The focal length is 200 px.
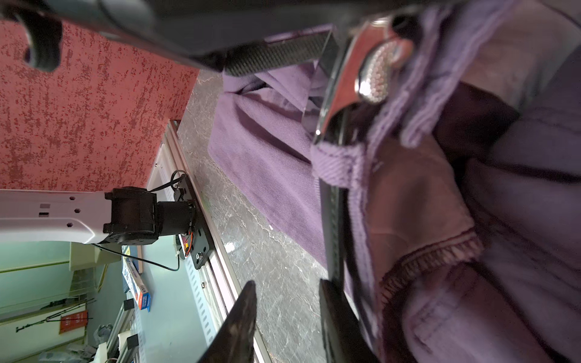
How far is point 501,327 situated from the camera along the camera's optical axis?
9.8 centimetres

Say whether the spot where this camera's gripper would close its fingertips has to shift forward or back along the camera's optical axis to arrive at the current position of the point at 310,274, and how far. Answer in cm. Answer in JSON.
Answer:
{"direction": "forward", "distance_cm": 14.5}

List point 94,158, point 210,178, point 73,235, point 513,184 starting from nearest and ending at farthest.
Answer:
point 513,184 < point 73,235 < point 210,178 < point 94,158

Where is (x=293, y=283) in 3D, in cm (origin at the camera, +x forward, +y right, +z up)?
(25.5, 0.8, -12.2)

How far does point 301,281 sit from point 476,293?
170 mm

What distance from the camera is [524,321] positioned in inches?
3.78

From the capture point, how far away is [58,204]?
0.28 metres

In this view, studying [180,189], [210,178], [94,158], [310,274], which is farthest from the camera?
[94,158]

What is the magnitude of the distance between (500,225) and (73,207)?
455 mm

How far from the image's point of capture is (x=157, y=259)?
1.877ft

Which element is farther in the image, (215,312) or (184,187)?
(184,187)

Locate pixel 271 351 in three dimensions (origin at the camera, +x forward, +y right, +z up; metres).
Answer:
(0.269, -0.021, -0.212)

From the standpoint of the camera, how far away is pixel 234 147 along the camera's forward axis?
0.30 m

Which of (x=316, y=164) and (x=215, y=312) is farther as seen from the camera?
(x=215, y=312)

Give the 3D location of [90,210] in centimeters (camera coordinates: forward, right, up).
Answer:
(29.9, -29.0, -4.3)

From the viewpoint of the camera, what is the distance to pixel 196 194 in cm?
45.7

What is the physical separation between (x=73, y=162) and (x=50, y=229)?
0.42 m

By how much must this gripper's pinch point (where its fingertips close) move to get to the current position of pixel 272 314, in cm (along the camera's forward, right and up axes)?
(17.8, -2.0, -11.9)

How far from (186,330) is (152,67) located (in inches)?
23.31

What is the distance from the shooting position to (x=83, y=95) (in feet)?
1.60

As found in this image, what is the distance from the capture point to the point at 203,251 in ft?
1.28

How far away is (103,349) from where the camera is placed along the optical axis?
0.74 meters

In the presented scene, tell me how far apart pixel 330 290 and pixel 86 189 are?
0.83 metres

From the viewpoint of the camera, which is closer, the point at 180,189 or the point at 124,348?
the point at 180,189

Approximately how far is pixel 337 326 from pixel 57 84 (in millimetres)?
698

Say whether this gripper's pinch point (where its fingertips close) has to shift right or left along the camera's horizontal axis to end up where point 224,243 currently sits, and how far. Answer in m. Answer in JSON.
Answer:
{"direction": "left", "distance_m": 0.112}

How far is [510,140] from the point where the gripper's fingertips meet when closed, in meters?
0.15
